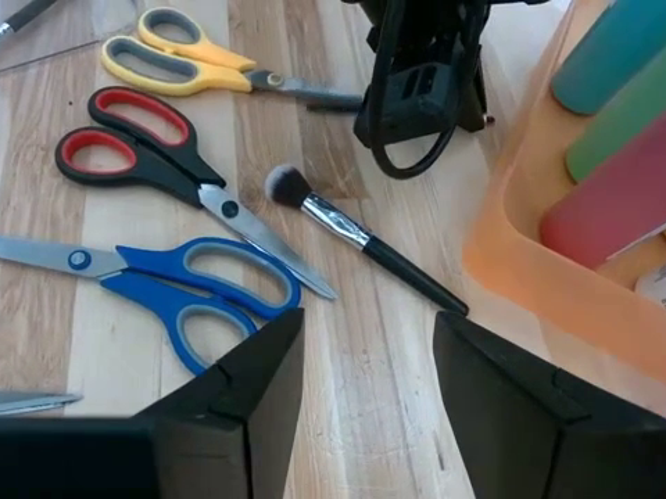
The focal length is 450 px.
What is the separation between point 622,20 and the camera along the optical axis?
300 millimetres

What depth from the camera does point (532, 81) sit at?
37.0cm

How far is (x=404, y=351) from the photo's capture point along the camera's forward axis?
0.253 m

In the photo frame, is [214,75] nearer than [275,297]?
No

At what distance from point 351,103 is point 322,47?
0.061m

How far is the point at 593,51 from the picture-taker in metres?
0.326

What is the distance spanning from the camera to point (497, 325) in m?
0.271

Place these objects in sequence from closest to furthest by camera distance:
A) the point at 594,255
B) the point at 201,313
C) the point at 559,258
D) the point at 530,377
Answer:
the point at 530,377, the point at 559,258, the point at 201,313, the point at 594,255

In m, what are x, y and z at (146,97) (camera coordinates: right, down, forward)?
(-0.120, -0.098, 0.290)

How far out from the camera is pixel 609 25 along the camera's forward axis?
12.16 inches

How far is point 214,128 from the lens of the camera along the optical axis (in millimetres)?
298

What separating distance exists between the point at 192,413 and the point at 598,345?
28.2 cm

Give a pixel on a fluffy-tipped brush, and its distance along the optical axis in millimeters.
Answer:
[390,261], 267 millimeters

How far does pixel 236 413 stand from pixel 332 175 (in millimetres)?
248

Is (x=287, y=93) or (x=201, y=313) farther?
(x=287, y=93)

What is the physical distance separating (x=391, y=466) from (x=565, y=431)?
19.0 centimetres

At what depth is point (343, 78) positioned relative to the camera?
1.109 ft

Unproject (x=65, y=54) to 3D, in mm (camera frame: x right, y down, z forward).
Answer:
(-182, -132, 305)
